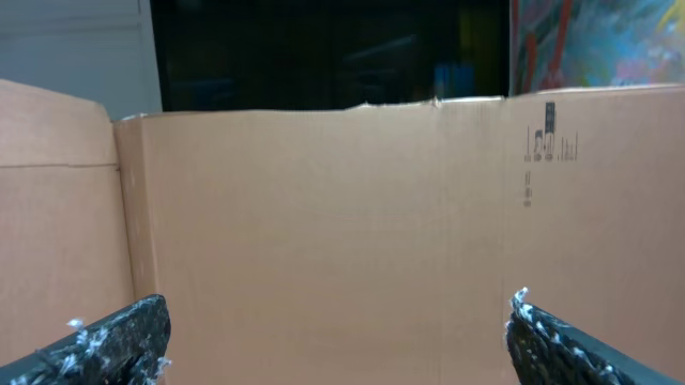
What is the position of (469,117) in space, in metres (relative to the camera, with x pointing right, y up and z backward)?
(0.278, 0.170, -0.769)

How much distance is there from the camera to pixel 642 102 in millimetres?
741

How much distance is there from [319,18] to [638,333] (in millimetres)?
2462

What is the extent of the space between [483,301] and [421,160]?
14.20 inches

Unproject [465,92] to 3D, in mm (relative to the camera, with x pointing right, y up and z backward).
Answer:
(874, 730, -2502)

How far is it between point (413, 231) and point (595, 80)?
4.468 feet

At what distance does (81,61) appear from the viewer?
8.289 feet

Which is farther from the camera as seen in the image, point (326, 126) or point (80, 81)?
point (80, 81)

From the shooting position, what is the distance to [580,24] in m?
1.633

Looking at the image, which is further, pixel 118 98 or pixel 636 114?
pixel 118 98

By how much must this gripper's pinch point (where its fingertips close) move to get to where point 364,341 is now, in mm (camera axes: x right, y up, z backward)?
(50, -322, -737)

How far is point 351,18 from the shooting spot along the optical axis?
2.472 m

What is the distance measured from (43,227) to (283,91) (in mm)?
2115

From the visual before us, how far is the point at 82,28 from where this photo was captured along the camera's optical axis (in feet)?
8.195

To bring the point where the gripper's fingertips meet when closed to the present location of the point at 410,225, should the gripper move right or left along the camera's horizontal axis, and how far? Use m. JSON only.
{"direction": "right", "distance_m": 0.153}

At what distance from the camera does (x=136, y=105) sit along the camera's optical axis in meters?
2.561

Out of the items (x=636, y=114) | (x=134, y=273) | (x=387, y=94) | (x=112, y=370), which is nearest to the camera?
(x=112, y=370)

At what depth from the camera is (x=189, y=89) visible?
2597mm

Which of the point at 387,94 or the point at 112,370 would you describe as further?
the point at 387,94

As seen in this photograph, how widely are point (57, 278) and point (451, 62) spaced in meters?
2.502

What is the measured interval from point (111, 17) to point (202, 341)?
2.668m

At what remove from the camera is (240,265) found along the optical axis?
824 mm

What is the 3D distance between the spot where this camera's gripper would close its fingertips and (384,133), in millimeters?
710

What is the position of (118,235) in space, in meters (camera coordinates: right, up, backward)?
(-0.529, -0.099, -0.810)

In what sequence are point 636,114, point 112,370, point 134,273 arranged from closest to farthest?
point 112,370 → point 636,114 → point 134,273

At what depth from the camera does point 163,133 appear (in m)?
0.796

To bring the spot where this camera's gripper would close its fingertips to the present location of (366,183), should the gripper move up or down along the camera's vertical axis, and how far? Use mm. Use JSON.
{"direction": "up", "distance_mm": 57}
